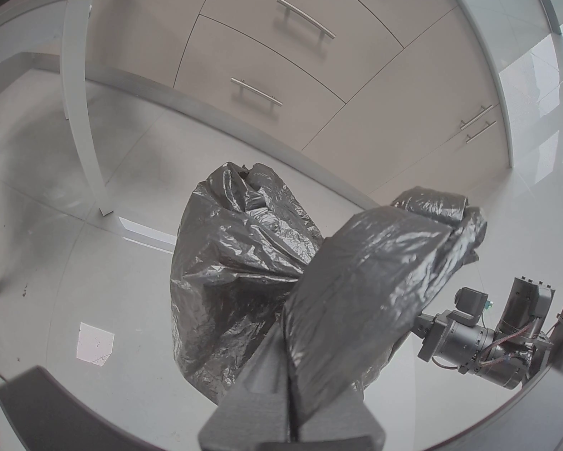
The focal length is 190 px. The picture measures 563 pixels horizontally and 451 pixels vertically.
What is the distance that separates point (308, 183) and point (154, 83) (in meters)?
0.668

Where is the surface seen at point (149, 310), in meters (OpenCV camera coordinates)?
(-0.251, 0.159, 0.288)

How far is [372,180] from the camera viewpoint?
695mm

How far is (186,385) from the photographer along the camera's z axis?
255mm

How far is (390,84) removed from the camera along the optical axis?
1.238 feet

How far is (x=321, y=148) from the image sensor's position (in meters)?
0.593

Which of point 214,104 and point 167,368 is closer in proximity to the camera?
point 167,368

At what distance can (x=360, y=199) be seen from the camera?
2.872 feet

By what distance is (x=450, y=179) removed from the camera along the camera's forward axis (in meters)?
0.623

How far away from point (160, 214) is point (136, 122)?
331mm

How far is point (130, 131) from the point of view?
0.413 metres

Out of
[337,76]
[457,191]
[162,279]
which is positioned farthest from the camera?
[457,191]

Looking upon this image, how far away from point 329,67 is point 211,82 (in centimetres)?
31.8

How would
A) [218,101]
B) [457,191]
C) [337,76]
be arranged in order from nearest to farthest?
1. [337,76]
2. [218,101]
3. [457,191]

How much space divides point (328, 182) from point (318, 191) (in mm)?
75

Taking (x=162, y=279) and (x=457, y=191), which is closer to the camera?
(x=162, y=279)

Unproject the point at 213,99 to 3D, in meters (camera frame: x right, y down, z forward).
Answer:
(-0.200, -0.366, 0.459)

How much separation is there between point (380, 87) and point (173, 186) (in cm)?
61.1

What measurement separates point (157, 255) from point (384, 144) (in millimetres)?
726

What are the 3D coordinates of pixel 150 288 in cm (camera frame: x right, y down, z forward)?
(-25.7, 12.2, 30.8)

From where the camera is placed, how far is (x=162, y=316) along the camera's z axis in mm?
297

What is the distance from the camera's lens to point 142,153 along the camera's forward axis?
41.4cm

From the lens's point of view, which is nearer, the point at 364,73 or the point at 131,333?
the point at 131,333
